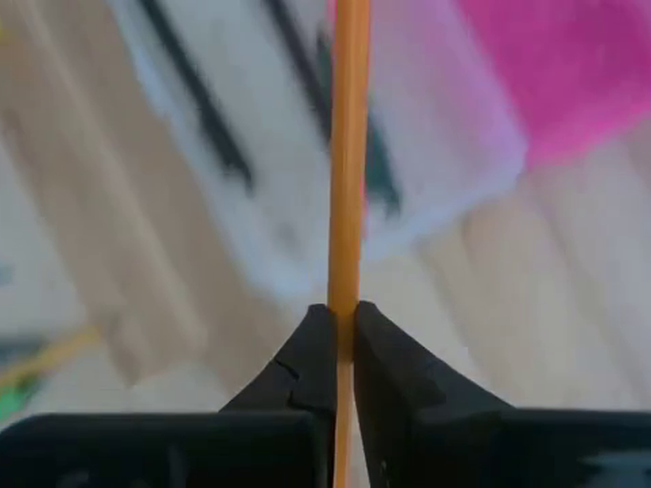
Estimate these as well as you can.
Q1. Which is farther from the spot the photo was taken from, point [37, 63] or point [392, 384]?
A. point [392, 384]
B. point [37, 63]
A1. B. point [37, 63]

